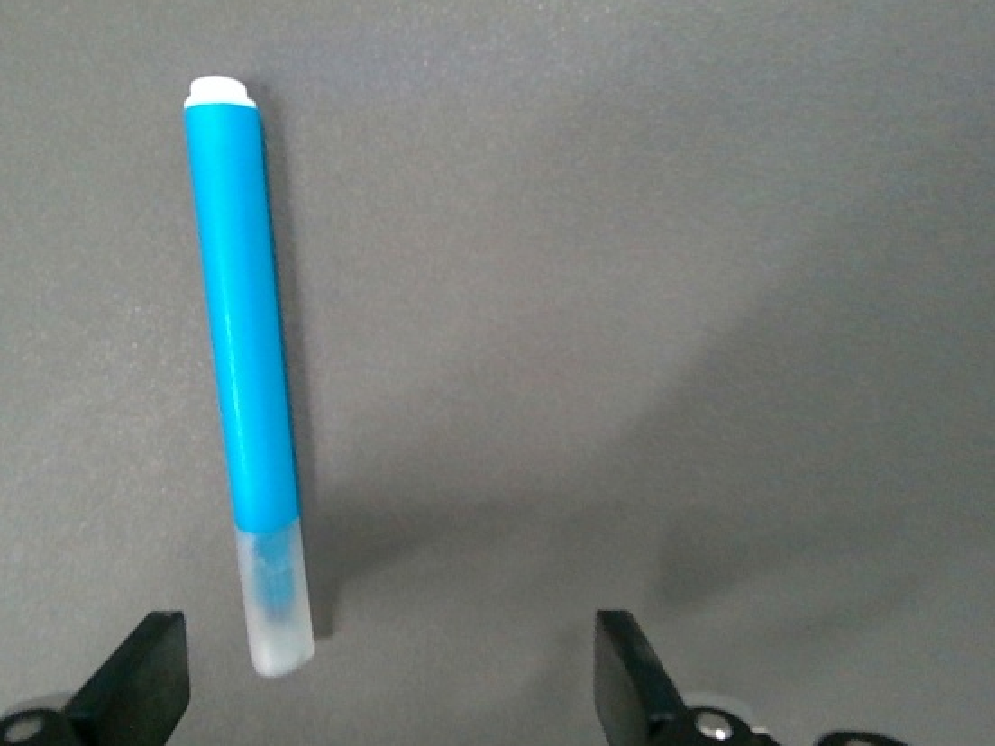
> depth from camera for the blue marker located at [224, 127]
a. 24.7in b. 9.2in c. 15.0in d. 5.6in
d
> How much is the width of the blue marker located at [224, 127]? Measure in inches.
0.6in
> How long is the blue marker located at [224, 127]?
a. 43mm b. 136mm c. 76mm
b
